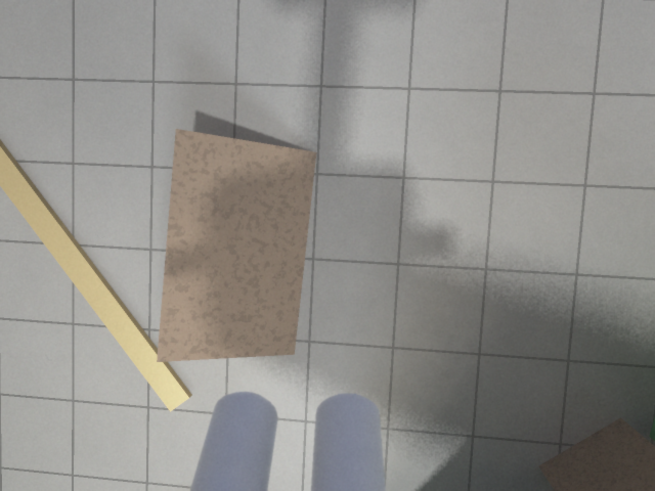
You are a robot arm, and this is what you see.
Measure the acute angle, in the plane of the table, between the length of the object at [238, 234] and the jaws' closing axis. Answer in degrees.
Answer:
84
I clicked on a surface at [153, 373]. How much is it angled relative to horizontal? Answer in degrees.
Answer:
0
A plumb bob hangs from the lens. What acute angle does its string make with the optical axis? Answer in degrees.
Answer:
7
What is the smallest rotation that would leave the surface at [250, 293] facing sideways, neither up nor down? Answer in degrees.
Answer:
58
